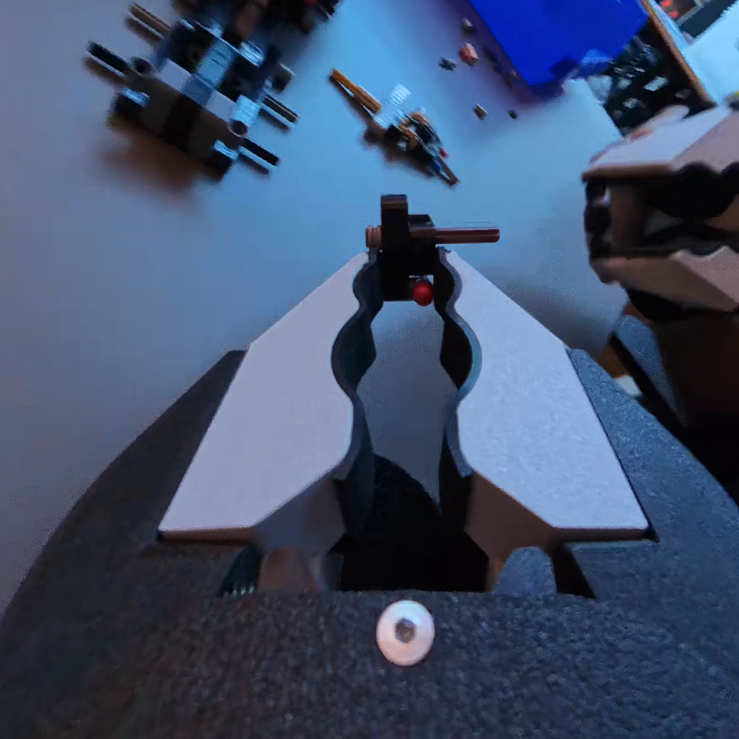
larger camera distance pixel (x=505, y=281) or pixel (x=594, y=184) = pixel (x=505, y=281)
larger camera distance pixel (x=577, y=356) or pixel (x=115, y=87) = pixel (x=115, y=87)
larger camera distance pixel (x=511, y=465) or pixel (x=267, y=275) = pixel (x=267, y=275)
